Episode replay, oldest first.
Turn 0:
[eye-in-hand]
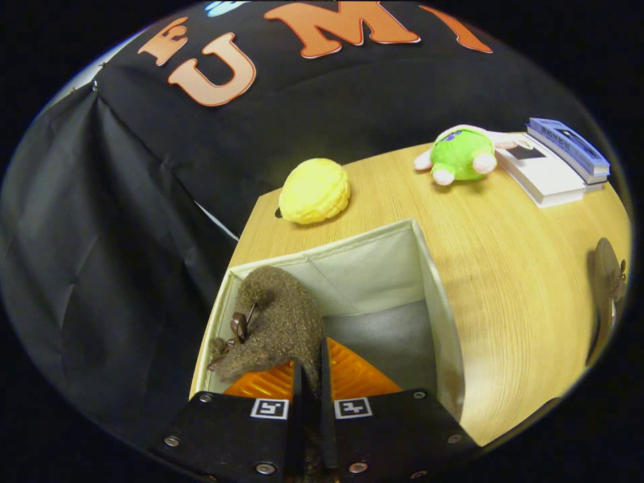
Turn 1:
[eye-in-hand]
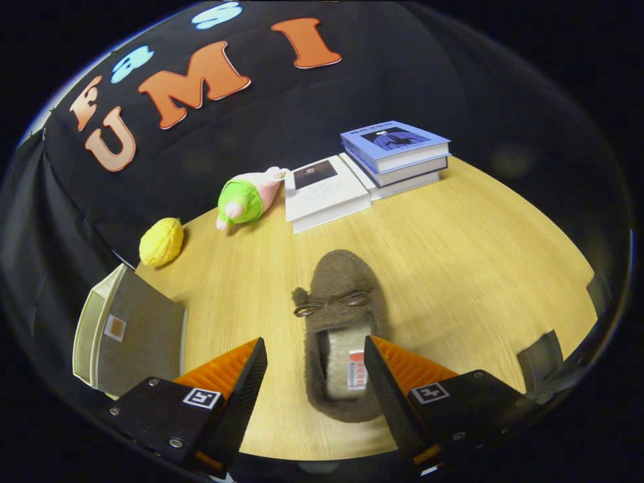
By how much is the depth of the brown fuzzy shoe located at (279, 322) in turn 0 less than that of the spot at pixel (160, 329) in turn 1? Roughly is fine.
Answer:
0.15 metres
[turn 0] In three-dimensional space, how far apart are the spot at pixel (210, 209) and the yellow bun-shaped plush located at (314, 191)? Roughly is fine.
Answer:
0.72 metres
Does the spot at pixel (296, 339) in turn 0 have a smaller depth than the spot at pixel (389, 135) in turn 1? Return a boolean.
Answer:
True
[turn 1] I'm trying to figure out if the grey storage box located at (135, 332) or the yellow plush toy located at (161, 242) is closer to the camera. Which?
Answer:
The grey storage box
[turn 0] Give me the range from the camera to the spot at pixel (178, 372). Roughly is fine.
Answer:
0.52 metres
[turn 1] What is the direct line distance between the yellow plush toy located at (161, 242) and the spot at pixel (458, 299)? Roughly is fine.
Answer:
0.69 metres
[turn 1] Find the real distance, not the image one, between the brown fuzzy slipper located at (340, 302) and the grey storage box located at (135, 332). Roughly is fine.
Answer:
0.31 metres
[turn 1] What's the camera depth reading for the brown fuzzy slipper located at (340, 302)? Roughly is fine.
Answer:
0.19 metres
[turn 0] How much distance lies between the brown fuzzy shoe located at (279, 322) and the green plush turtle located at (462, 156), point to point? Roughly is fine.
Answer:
0.39 metres
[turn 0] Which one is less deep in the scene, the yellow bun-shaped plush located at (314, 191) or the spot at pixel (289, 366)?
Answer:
The spot at pixel (289, 366)
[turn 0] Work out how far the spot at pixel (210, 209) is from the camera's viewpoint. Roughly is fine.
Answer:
0.92 metres
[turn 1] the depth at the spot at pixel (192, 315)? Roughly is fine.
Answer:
0.36 metres
